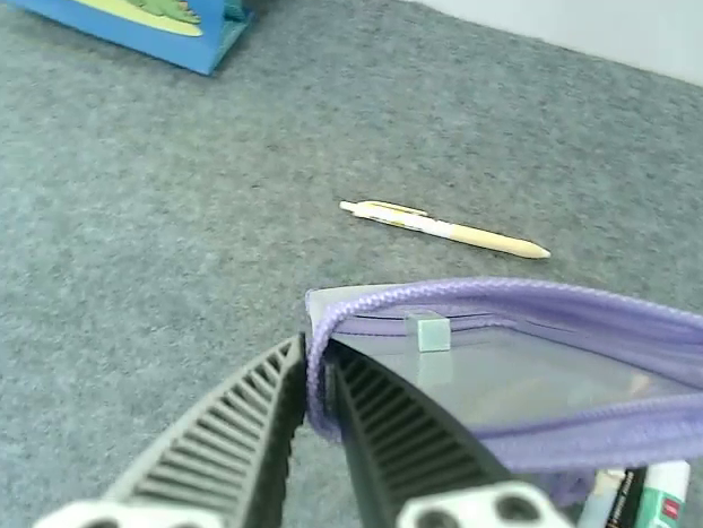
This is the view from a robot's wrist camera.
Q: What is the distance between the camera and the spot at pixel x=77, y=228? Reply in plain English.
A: I'd estimate 13.1 inches.
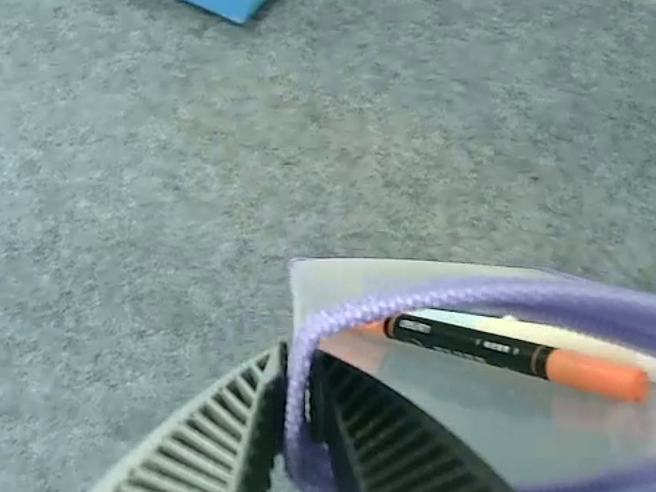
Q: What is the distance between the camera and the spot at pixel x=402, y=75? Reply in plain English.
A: I'd estimate 14.8 inches.
